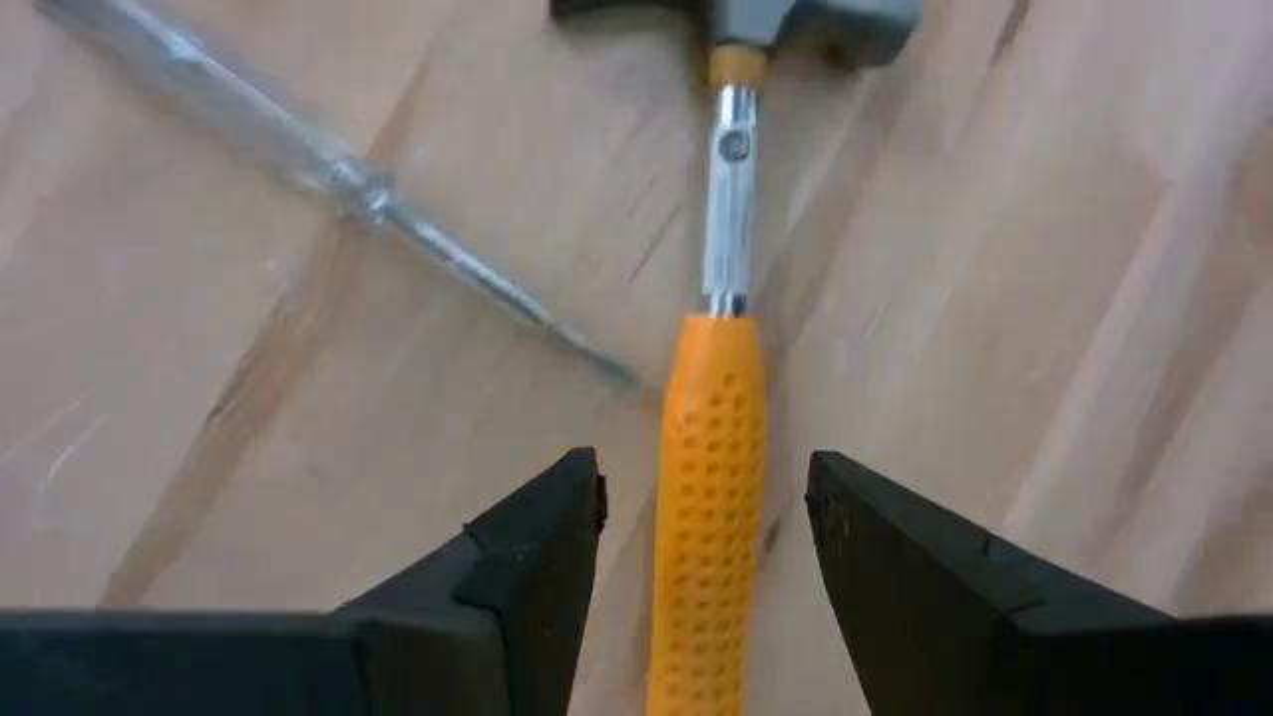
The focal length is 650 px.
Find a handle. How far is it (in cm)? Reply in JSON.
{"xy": [709, 496], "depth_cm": 12.9}
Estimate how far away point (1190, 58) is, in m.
0.170
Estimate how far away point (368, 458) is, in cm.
12.9
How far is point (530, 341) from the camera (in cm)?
13.5
